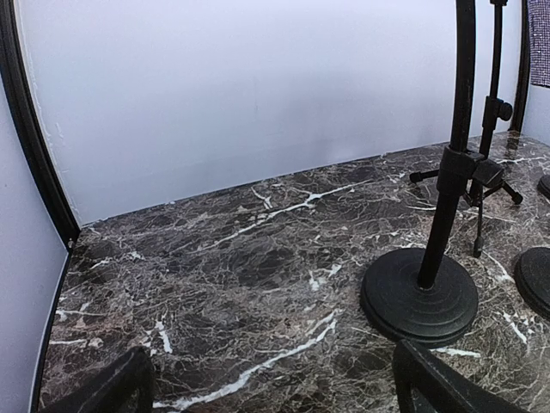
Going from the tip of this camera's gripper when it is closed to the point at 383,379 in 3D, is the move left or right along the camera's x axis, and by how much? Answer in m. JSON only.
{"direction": "right", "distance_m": 0.083}

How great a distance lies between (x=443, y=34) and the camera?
1.569 feet

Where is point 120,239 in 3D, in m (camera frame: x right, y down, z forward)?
(-0.200, 0.043, 0.366)

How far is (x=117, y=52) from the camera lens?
341 millimetres

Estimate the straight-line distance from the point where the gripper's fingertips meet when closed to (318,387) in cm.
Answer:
12.4

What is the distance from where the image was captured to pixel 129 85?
37.0cm

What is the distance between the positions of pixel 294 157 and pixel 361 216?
0.632ft

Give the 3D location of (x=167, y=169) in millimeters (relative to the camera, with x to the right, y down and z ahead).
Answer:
(-161, -60, 450)

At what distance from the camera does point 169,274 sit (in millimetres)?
304

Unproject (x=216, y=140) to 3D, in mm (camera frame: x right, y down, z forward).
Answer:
(-80, -106, 454)

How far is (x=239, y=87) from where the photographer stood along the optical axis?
423mm

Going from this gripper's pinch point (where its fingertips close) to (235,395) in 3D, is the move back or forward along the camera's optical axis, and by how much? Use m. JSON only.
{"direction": "forward", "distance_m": 0.092}

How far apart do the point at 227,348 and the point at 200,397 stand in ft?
0.16

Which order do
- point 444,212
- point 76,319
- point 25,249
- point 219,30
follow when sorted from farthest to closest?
point 219,30 > point 25,249 > point 76,319 > point 444,212

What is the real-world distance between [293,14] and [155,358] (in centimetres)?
48.0

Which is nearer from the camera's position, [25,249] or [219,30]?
[25,249]

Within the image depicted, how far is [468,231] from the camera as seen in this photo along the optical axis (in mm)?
311

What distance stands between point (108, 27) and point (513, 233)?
0.61 m

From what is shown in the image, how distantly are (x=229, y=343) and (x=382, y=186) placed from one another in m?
0.32

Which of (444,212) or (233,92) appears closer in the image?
(444,212)

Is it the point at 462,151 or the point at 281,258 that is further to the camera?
the point at 281,258

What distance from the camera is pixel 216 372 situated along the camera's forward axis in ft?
0.66

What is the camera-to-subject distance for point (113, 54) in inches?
13.40

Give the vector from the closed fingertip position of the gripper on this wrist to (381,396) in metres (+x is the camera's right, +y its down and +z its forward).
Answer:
(0.079, 0.080, 0.078)

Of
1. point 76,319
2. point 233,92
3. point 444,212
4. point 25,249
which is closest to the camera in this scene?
point 444,212

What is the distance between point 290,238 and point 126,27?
14.37 inches

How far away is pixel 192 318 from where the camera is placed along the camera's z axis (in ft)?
0.82
